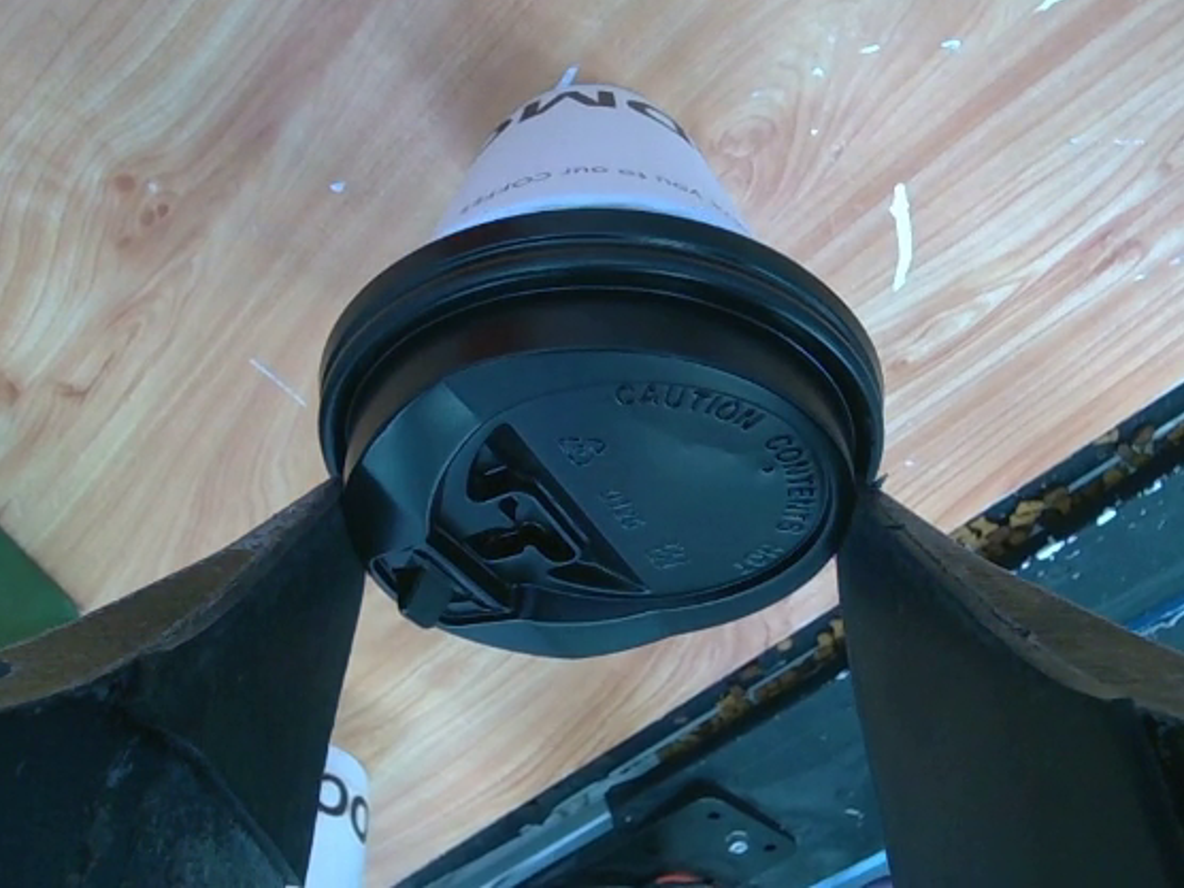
For the black lid, the width is eight centimetres.
The black lid is at a depth of twelve centimetres.
